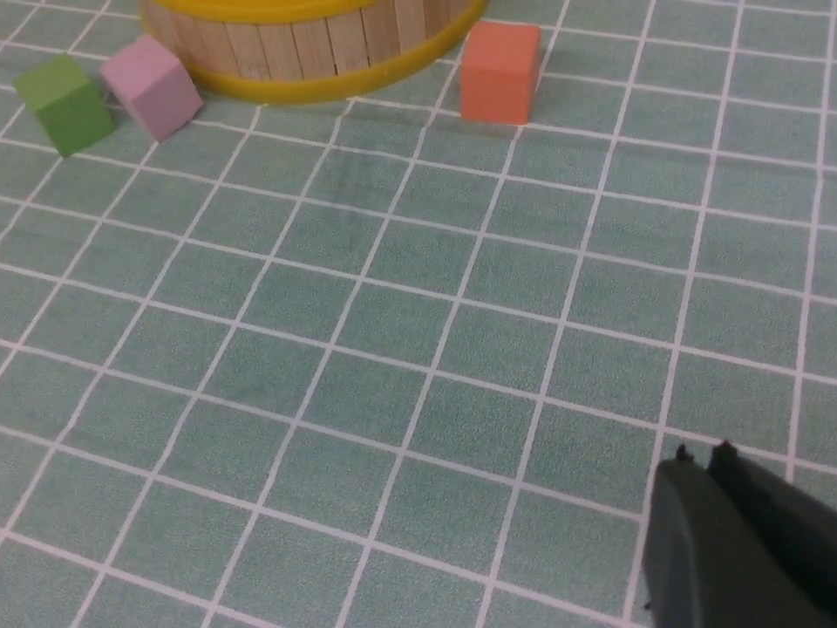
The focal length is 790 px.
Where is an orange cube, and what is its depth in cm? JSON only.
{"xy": [503, 44], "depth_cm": 41.0}
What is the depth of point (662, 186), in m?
0.39
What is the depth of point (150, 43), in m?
0.44
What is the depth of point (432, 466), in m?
0.32
